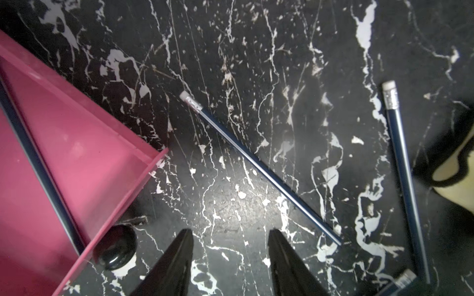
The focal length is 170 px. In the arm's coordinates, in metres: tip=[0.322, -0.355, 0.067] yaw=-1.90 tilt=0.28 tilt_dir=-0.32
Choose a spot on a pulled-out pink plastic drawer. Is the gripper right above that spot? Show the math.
Pulled-out pink plastic drawer: pixel (99, 159)
Spot straight below the gripper: (232, 192)
Error right in the image ~ -0.110 m
Error up in the image ~ 0.032 m
Image right, in the arm's axes = (cos(yaw), sin(yaw)) = (cos(-1.90), sin(-1.90)) = (-0.323, -0.946)
Image up, in the arm's axes = (-sin(yaw), cos(yaw)) = (0.946, -0.323)
Move = error right * image right + error up * image up = -0.110 * (-0.323, -0.946) + 0.032 * (0.946, -0.323) = (0.066, 0.094) m
Goal = tip + move = (0.322, -0.355) + (0.066, 0.094) = (0.388, -0.261) m
Distance to move = sqrt(0.066**2 + 0.094**2) = 0.115 m
Lined up (within 0.02 m)? 0.115 >= 0.02, so no
